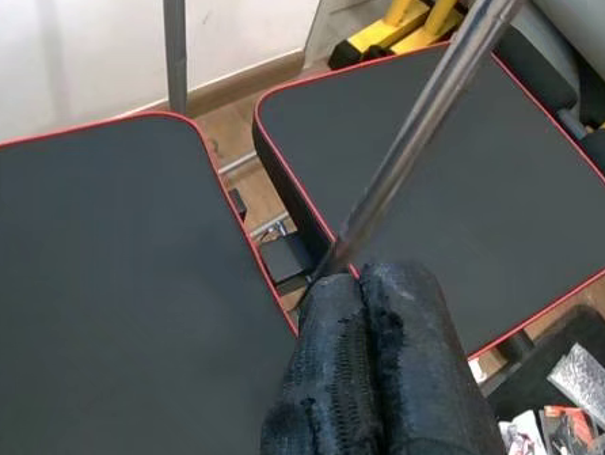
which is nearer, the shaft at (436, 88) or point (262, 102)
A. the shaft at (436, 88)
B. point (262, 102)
A.
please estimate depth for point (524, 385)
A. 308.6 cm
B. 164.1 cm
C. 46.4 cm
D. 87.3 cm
D.
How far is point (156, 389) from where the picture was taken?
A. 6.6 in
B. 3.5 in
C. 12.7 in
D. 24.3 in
C.
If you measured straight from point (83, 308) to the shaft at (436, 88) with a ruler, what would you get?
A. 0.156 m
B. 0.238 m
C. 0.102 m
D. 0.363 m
B.
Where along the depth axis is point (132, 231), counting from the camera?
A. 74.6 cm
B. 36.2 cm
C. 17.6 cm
B.
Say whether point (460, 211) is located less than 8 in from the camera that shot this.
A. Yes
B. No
B.
